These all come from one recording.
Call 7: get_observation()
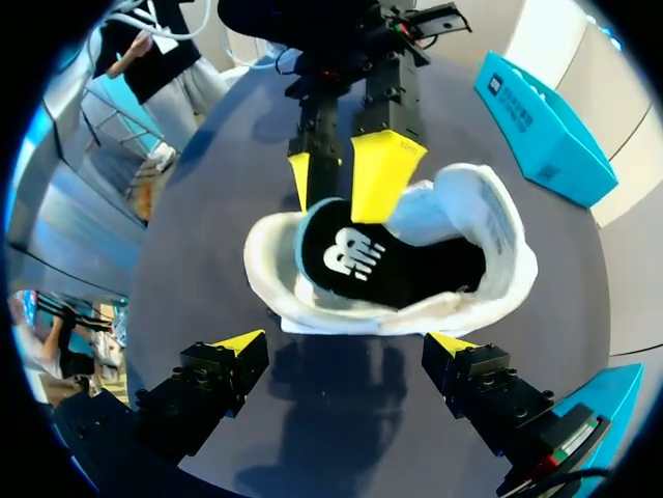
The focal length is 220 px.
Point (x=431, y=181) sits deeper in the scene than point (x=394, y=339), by 2.6 inches.
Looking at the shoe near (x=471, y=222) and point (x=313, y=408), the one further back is point (x=313, y=408).
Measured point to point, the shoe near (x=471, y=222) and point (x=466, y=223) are 0.2 inches apart.
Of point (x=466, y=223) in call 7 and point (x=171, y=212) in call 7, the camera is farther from point (x=171, y=212) in call 7.
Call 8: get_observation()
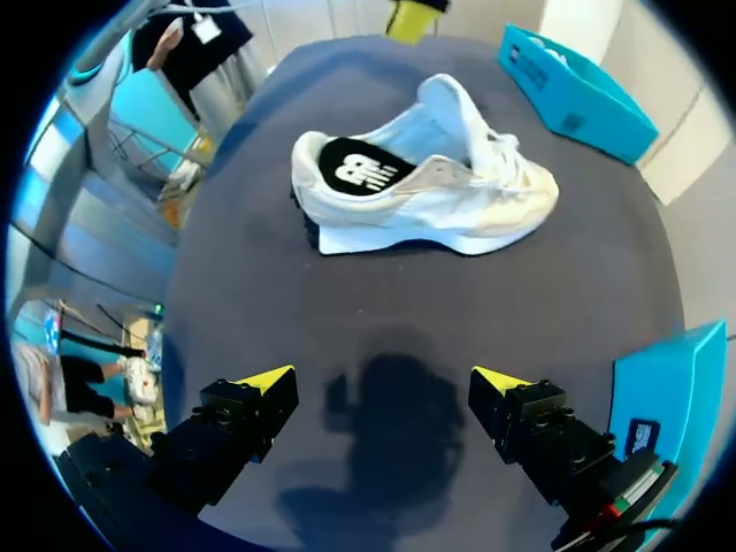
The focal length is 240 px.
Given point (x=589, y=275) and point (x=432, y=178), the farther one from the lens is point (x=589, y=275).
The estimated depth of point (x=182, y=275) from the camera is 10.6 inches.
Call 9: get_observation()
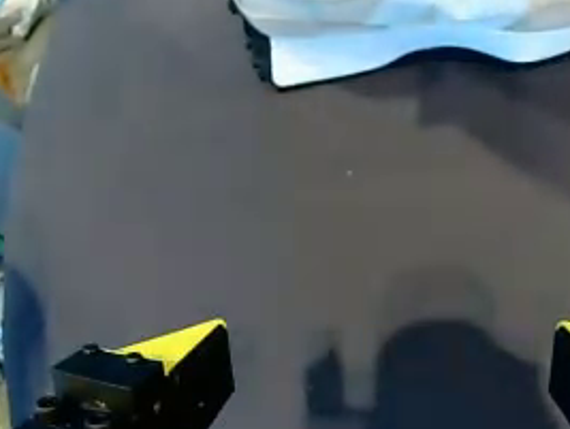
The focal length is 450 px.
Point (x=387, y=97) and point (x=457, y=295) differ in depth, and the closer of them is point (x=457, y=295).
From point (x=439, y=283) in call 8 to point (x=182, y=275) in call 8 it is 14.2 inches.
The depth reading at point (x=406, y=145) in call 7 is 3.0 inches.
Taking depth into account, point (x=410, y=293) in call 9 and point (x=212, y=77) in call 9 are 7.9 inches apart.
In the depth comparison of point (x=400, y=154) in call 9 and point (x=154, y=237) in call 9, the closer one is point (x=400, y=154) in call 9.
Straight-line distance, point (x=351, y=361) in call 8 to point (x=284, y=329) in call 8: 3.2 inches.
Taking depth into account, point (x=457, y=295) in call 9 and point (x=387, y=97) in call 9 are 5.0 inches apart.
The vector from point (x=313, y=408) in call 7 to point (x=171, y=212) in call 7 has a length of 12.9 inches.
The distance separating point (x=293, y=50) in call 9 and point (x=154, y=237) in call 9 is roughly 6.0 inches.
